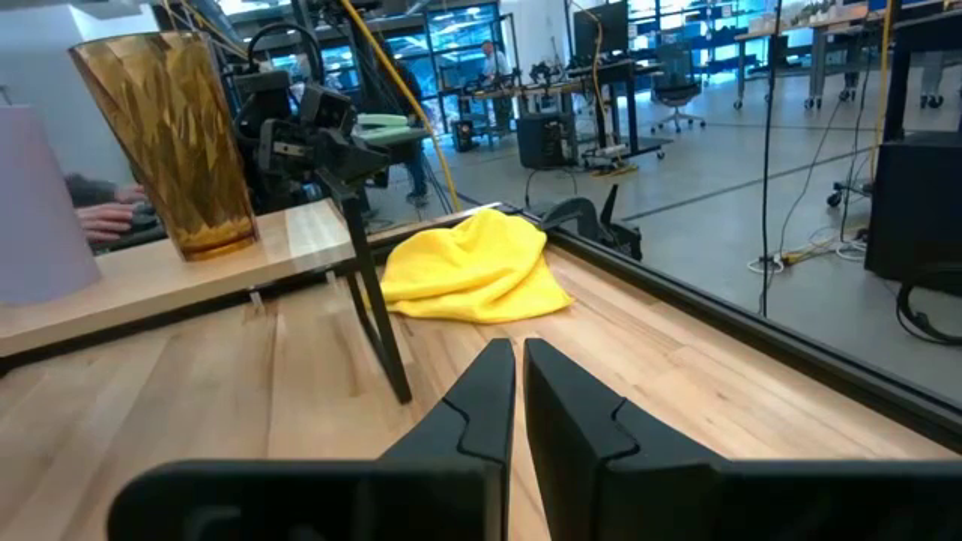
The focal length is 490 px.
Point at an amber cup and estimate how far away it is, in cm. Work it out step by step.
Pixel: (170, 143)
Edges: (130, 162), (227, 109)
Span in pixels = sqrt((227 - 130)^2 + (162 - 109)^2) = 111 px
Actual span: about 7.6 cm
Depth = focal length * actual span / span in pixels = 490 * 7.6 / 111 = 33.5 cm
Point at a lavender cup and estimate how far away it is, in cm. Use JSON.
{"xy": [38, 203], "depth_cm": 33.2}
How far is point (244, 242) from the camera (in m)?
0.391
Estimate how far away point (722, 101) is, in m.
5.467
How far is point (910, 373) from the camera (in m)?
1.567
